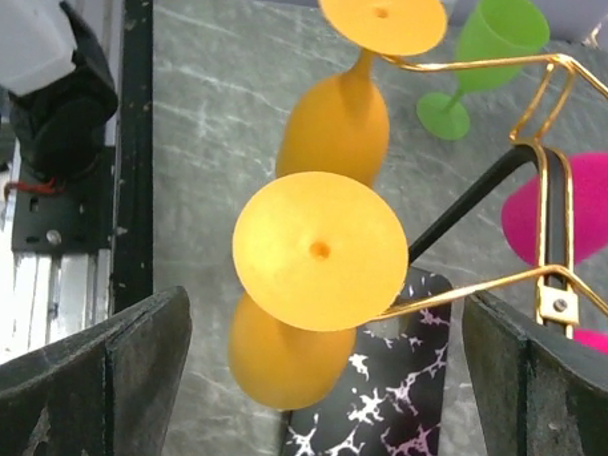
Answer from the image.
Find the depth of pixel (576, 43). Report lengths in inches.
About 34.0 inches from the camera.

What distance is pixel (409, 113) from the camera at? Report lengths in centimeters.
It's 65.6 centimeters away.

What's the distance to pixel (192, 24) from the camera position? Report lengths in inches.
That's 25.2 inches.

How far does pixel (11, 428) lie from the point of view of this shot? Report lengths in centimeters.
Depth: 7.6 centimeters.

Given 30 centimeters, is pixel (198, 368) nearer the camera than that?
no

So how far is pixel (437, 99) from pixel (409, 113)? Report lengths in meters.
That's roughly 0.049 meters.

